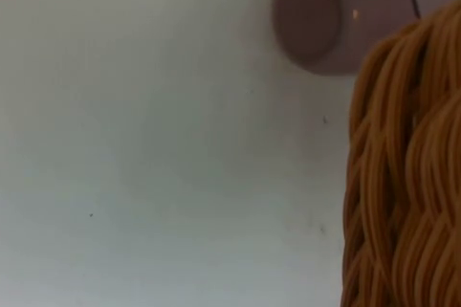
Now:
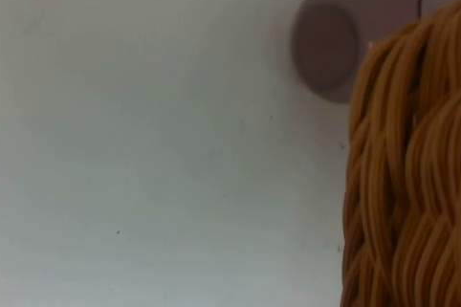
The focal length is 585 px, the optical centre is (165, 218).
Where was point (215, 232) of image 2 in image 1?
[195, 214]
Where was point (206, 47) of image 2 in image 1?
[182, 15]
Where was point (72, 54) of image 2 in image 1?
[37, 22]
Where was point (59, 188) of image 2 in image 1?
[26, 169]
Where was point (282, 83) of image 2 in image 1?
[263, 55]
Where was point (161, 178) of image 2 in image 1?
[136, 157]
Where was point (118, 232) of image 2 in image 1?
[91, 216]
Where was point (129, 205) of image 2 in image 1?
[103, 186]
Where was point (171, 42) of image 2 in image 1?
[145, 10]
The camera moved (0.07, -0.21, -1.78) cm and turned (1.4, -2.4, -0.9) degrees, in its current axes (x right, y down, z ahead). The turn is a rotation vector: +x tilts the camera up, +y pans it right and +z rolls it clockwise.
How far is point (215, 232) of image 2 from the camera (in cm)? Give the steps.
Same point in image 1: (195, 214)
Lens distortion: small
Corrected for the turn = (195, 214) rotated by (-1.4, 2.4, 0.9) degrees = (220, 229)
Shift in x = 220 - 215 = 5 px, too small to triangulate
Estimated depth ≈ 31.3 cm
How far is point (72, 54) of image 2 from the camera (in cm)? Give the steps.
Same point in image 1: (37, 22)
Lens distortion: small
Corrected for the turn = (37, 22) rotated by (-1.4, 2.4, 0.9) degrees = (66, 38)
Shift in y = 38 - 54 = -16 px
Pixels from centre = 38 - 218 = -180 px
Depth = (focal length · move down - pixels from centre · move ahead) / shift = (585 · (-0.21) - (-180) · (-1.78)) / (-16) = (-122.85 - 320.4) / (-16) = -443.25 / (-16) = 27.7 cm
